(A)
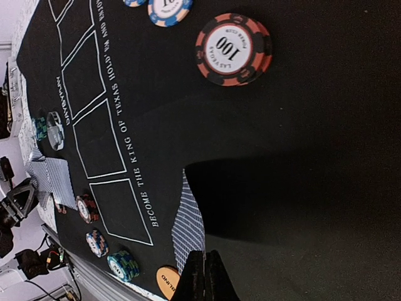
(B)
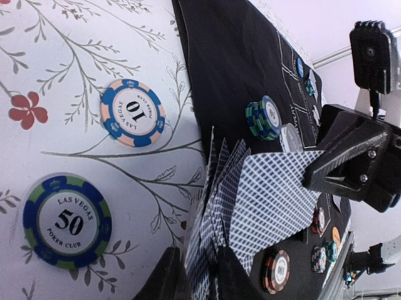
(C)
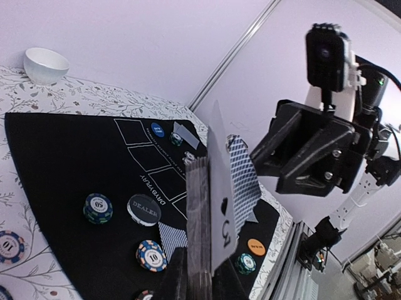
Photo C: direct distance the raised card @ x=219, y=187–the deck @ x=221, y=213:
1.0cm.
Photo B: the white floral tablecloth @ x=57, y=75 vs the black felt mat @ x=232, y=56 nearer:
The white floral tablecloth.
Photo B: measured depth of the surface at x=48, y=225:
6.7cm.
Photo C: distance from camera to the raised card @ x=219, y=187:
8.2cm.
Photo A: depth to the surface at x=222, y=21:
9.8cm.
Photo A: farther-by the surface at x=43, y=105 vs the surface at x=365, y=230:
21.6cm.
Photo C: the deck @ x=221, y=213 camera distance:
7.7cm.
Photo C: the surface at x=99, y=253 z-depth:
22.9cm.
